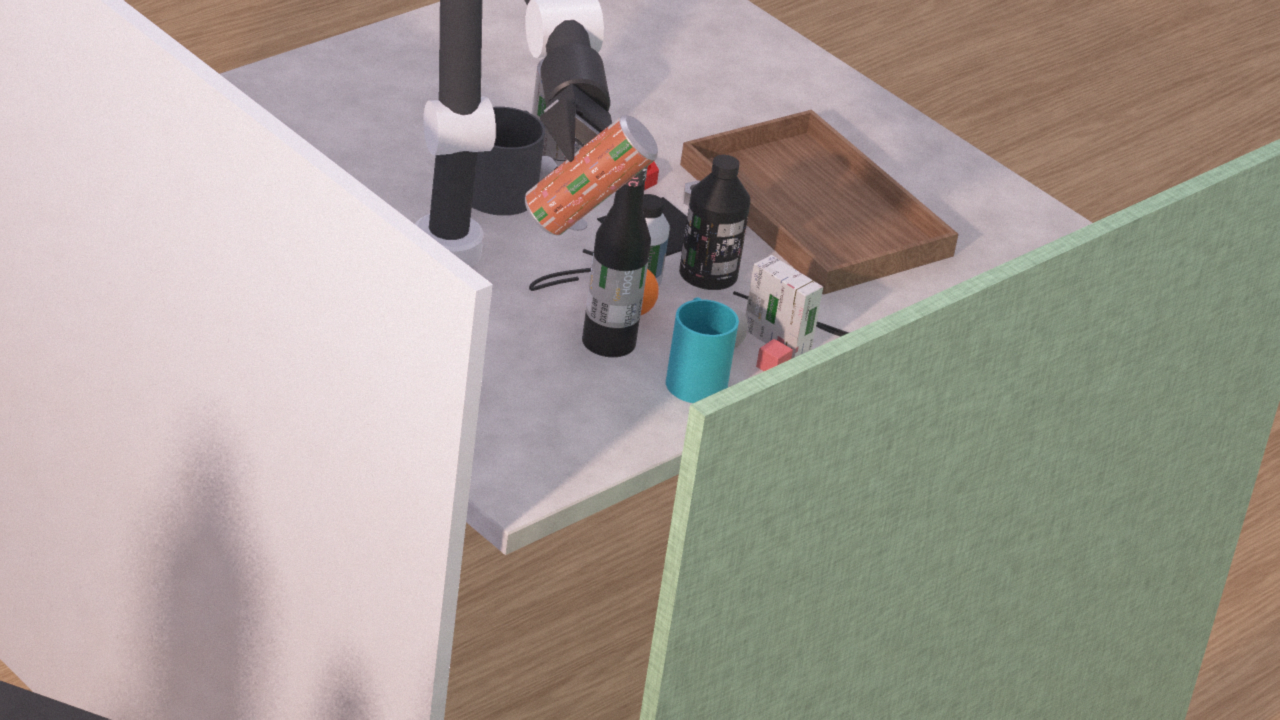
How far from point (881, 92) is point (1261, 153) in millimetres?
727

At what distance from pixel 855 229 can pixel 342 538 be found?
794mm

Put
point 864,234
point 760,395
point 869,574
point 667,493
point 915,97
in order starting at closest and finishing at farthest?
point 760,395
point 869,574
point 864,234
point 667,493
point 915,97

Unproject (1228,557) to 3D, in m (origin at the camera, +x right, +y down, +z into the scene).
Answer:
(0.707, 0.237, 3.819)

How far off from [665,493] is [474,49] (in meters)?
1.146

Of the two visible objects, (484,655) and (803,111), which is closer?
(803,111)

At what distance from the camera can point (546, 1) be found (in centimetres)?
323.3

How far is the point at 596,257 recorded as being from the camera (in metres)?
3.410

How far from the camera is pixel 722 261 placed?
3.573 m

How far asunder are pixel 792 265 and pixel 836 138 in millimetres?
253

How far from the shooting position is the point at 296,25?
5340 millimetres

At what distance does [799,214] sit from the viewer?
3.738 m

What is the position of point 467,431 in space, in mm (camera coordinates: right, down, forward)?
(-166, 69, 3049)

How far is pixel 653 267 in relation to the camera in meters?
3.561

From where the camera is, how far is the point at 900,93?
539.6cm

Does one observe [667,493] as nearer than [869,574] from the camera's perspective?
No

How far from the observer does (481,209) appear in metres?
3.666
